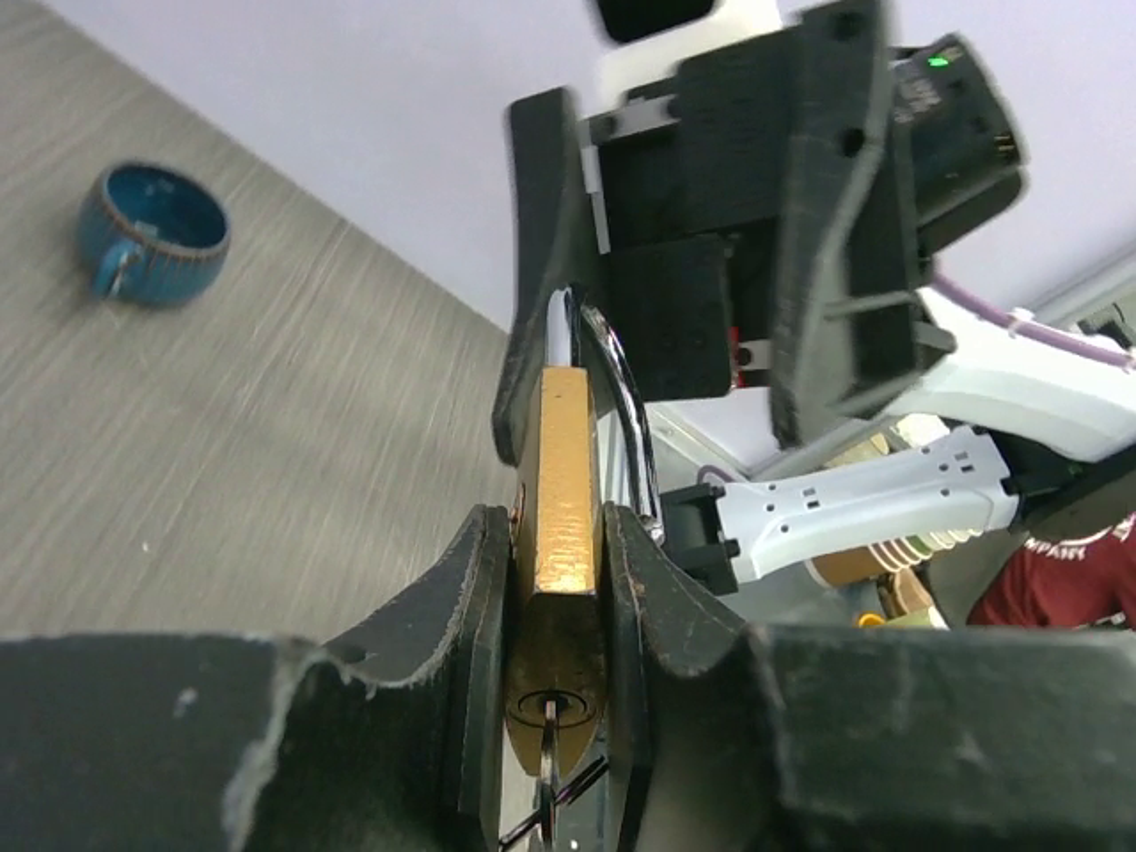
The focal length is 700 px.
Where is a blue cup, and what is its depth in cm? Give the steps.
Position in the image: (128, 212)
Edges: (142, 304), (164, 167)
Span in the image = sqrt((164 - 142)**2 + (304 - 167)**2) = 139 px
Actual span ~ 9.4 cm
Depth = focal length * actual span / span in the image = 700 * 9.4 / 139 = 47.3 cm
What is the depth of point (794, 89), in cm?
17.6
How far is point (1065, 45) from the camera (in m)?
0.544
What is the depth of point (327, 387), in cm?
53.8
